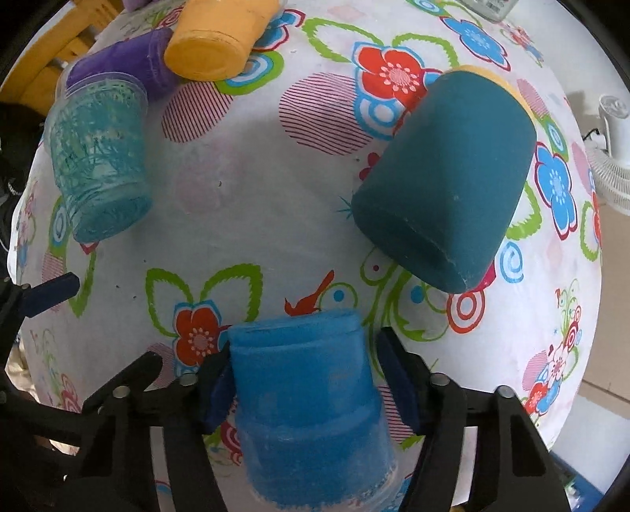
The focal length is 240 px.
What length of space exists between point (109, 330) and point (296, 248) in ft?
0.481

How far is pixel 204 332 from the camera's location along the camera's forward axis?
12.2 cm

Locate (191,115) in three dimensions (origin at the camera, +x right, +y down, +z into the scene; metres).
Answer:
(-0.079, -0.100, 0.119)

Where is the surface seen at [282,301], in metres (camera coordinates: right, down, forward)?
(-0.015, 0.016, 0.121)

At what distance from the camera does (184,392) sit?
0.067 m

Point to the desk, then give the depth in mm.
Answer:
(275, 220), 120 mm

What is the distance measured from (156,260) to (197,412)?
96mm

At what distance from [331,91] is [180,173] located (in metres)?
0.104

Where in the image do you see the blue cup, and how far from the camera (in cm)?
(310,410), 7.1 cm

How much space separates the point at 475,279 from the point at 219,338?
0.414 feet

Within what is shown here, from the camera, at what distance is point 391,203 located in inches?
2.97

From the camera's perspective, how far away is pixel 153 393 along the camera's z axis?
2.72 inches

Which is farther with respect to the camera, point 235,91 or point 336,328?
point 235,91

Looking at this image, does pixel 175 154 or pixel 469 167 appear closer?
pixel 469 167

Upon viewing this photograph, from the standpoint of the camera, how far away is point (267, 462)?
2.69 inches

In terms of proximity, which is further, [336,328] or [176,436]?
[336,328]

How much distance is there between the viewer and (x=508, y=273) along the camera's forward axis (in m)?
0.119

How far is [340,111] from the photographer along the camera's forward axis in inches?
4.67

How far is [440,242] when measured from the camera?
0.070 m
